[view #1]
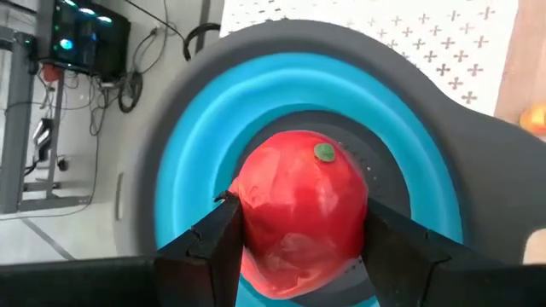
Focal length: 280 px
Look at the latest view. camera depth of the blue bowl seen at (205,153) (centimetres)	20
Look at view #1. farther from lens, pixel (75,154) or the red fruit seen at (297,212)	pixel (75,154)
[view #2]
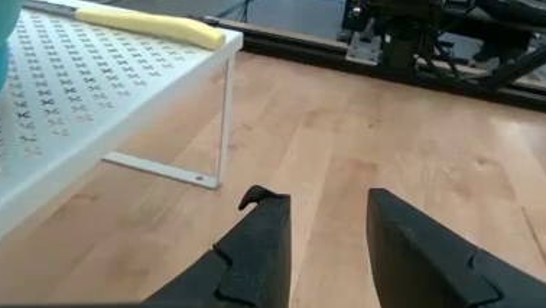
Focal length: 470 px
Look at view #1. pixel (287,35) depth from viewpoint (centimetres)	13
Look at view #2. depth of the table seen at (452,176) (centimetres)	48
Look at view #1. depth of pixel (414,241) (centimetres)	7
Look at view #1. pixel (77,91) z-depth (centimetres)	233
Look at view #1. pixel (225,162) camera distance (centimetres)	21
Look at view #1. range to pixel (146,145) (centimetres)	18
